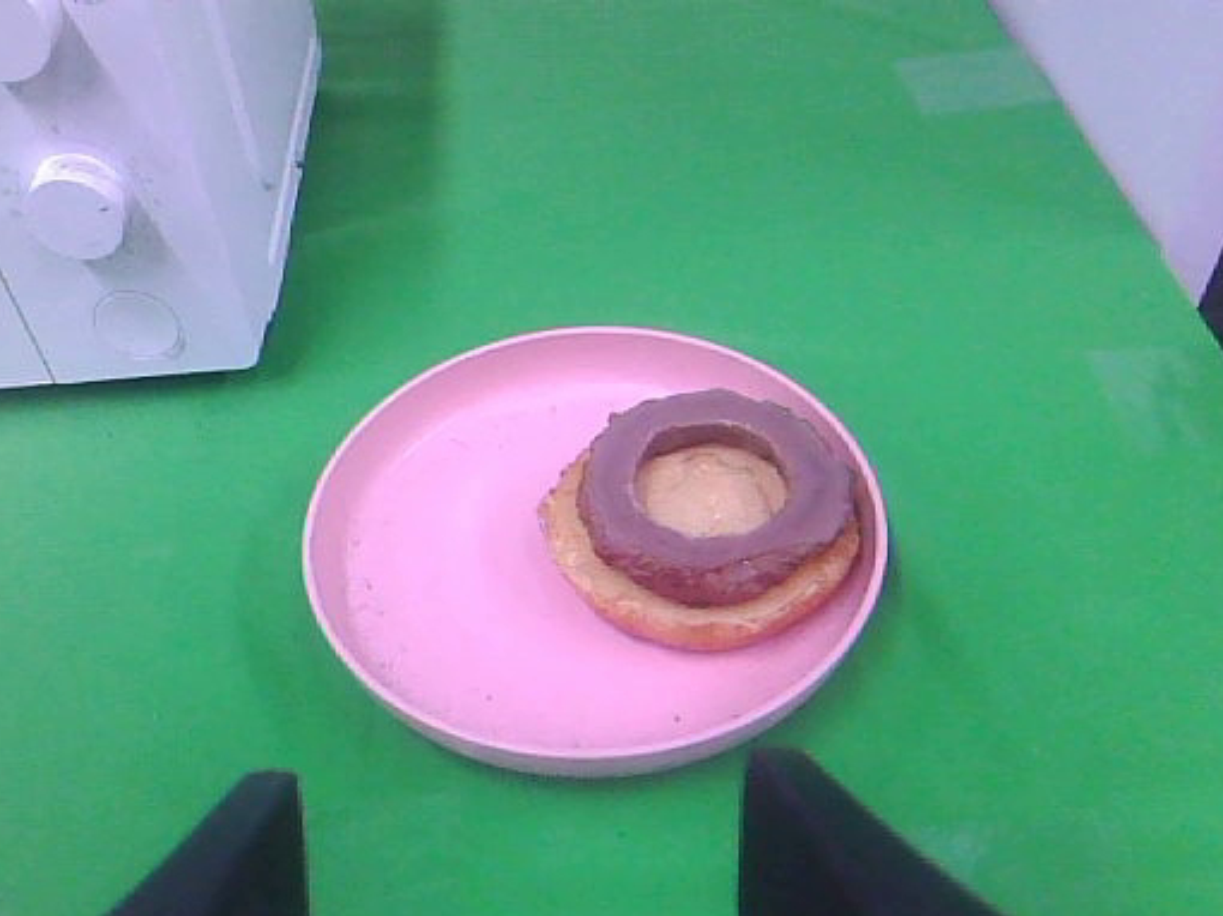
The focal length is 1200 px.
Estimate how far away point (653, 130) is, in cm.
65.9
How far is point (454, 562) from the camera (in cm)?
46.5
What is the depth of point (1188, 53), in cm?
53.7
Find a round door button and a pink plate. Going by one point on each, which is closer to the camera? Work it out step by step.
Round door button: at (1, 37), depth ~ 39.3 cm
Pink plate: at (442, 600), depth ~ 45.4 cm
Depths: 39.3 < 45.4
Closer to the camera: round door button
